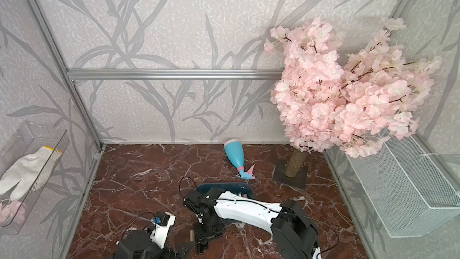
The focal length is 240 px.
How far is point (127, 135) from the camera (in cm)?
123.7
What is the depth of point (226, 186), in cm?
106.3
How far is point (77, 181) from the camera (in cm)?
108.5
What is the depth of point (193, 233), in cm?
91.4
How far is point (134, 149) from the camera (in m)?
1.214
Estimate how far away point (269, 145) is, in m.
1.231
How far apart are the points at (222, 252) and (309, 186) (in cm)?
50.0
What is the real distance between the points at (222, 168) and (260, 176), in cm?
18.1
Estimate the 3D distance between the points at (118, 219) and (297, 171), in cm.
79.5
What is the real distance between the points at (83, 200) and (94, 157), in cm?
25.8
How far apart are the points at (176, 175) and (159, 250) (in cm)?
50.5
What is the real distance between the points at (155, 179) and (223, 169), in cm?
32.0
